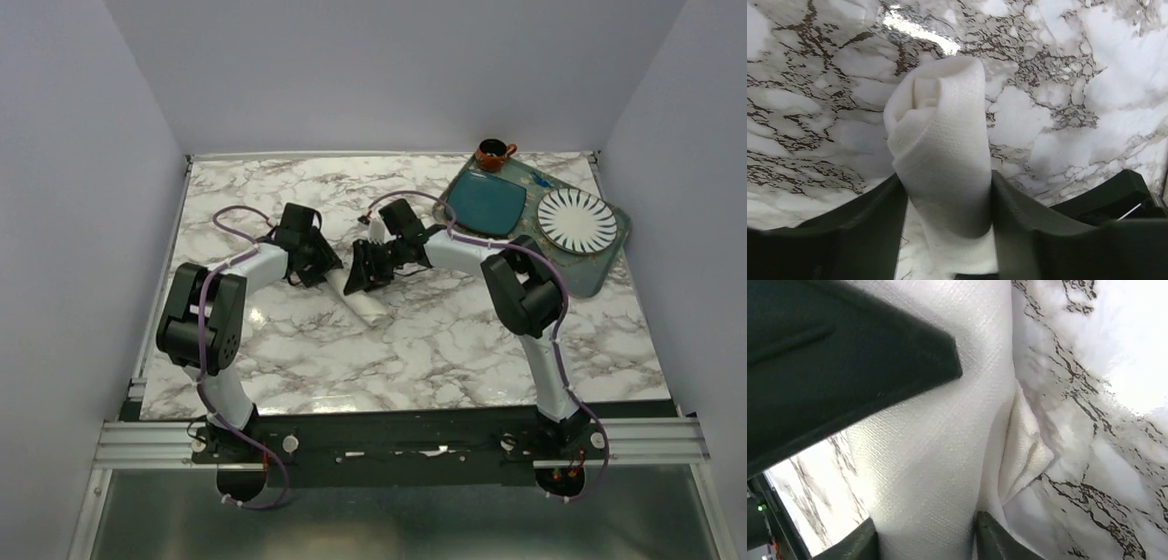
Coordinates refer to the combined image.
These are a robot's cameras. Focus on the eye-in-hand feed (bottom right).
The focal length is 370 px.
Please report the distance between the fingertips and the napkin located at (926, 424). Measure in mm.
My estimate: 51 mm.
